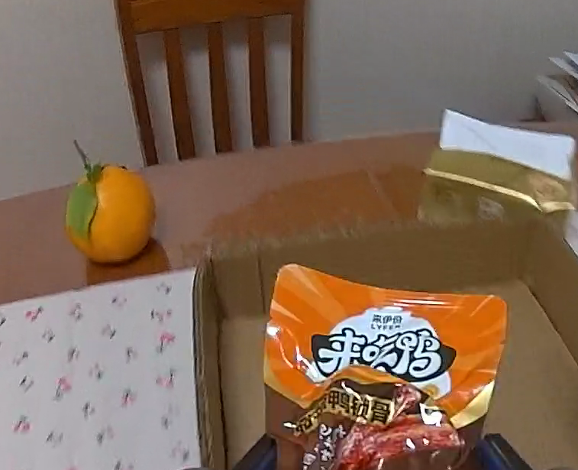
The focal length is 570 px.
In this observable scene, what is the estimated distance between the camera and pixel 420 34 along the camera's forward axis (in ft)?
4.029

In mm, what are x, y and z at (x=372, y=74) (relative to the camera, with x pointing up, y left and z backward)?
(373, -181, -1271)

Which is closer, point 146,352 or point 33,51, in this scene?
point 146,352

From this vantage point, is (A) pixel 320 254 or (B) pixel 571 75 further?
(B) pixel 571 75

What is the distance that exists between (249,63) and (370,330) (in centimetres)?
106.7

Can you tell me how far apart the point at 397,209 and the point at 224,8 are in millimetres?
716

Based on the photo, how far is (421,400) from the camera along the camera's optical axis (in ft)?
0.448

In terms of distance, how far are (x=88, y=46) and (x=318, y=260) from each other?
0.953 metres

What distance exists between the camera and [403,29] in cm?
121.4

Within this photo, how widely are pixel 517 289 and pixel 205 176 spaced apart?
0.328 m

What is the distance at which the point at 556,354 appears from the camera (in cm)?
35.7

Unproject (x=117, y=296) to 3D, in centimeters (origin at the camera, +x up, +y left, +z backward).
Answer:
(-4.6, 14.0, -44.4)

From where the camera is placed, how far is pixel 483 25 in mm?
1227

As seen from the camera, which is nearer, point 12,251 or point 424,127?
point 12,251

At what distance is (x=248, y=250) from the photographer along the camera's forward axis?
373 millimetres

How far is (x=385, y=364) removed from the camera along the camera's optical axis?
0.144 meters

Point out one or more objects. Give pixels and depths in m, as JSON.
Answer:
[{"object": "polished wooden table", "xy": [254, 179], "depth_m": 0.572}, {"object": "orange foil duck-snack pouch", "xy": [382, 377], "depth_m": 0.142}, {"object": "printed cloth", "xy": [33, 377], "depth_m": 0.384}]

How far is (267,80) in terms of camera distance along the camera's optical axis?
3.799 ft
